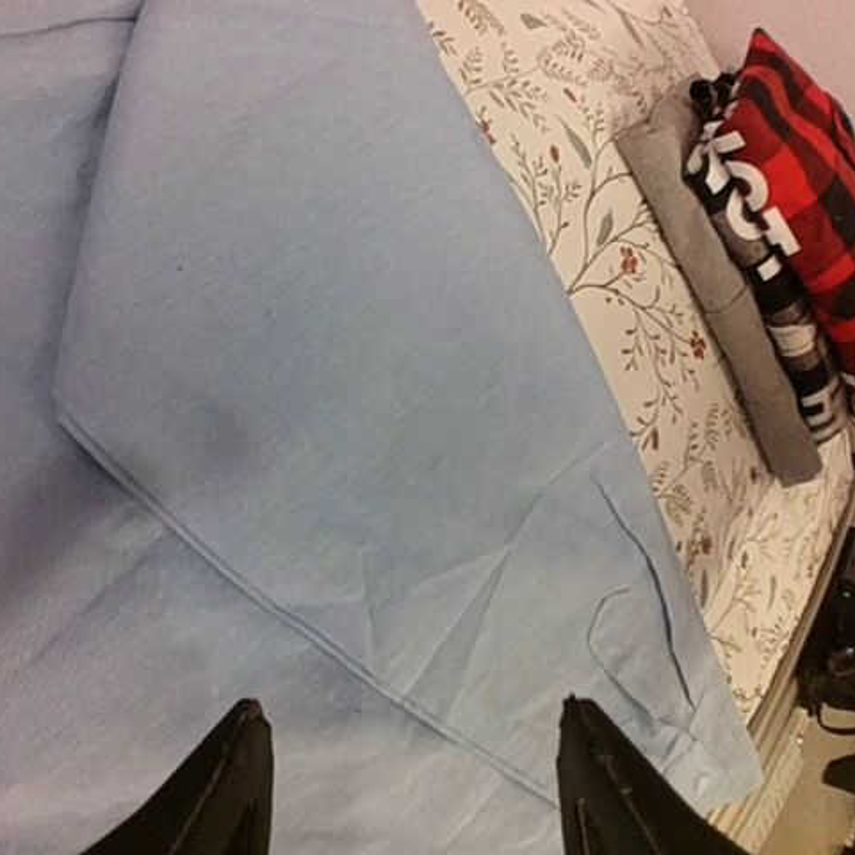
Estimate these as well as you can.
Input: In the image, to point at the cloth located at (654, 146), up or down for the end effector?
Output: up
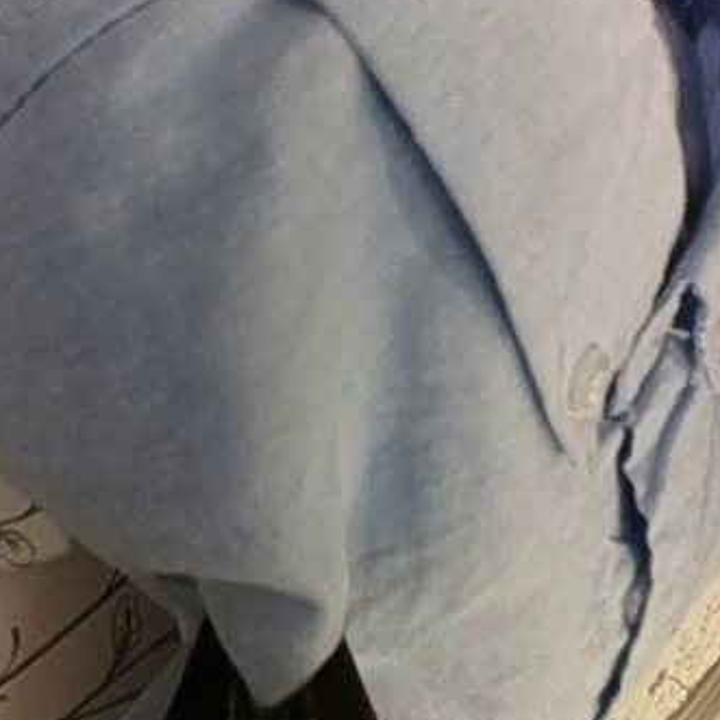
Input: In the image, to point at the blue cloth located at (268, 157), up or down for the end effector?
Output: up
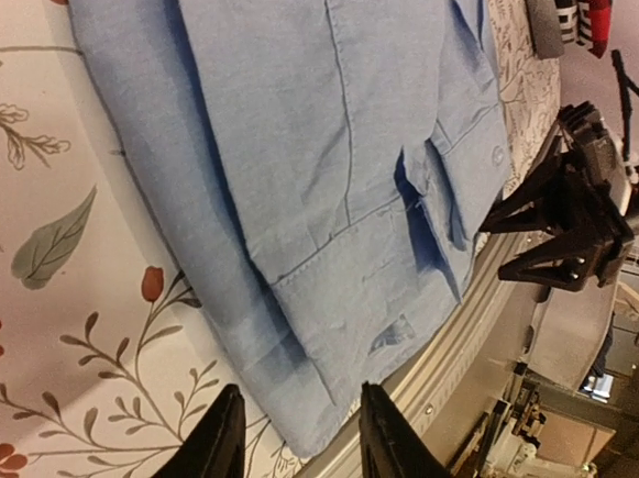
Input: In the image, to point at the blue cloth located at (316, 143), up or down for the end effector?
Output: up
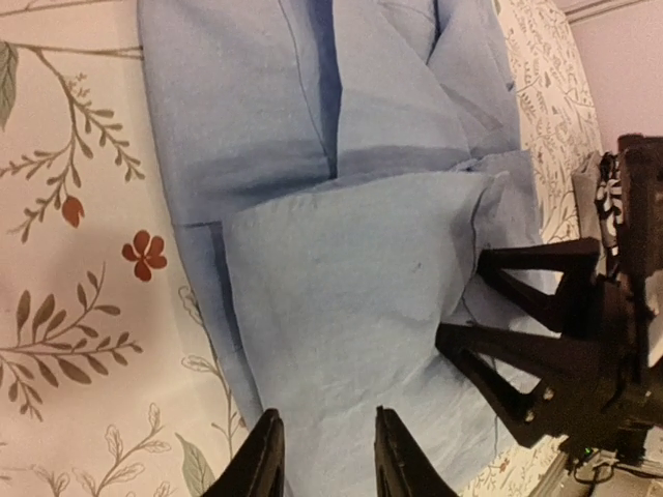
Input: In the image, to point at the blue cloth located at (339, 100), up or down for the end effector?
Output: up
